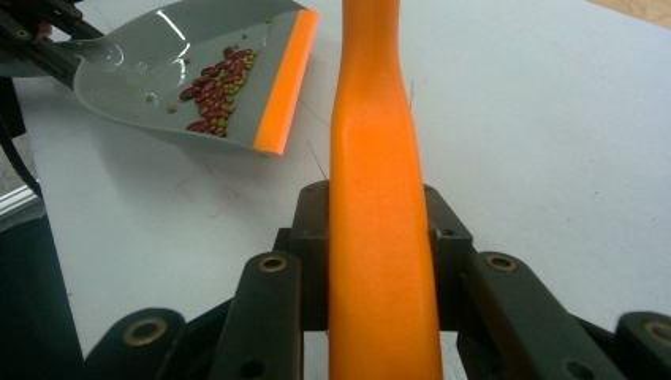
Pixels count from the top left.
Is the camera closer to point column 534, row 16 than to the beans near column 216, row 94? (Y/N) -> N
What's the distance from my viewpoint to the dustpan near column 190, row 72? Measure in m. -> Estimated at 0.281 m.
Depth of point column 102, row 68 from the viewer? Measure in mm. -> 257 mm.
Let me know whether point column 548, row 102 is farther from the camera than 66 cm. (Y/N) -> N
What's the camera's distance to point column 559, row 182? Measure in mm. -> Roughly 220 mm.
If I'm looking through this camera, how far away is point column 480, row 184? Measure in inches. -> About 8.8 in.
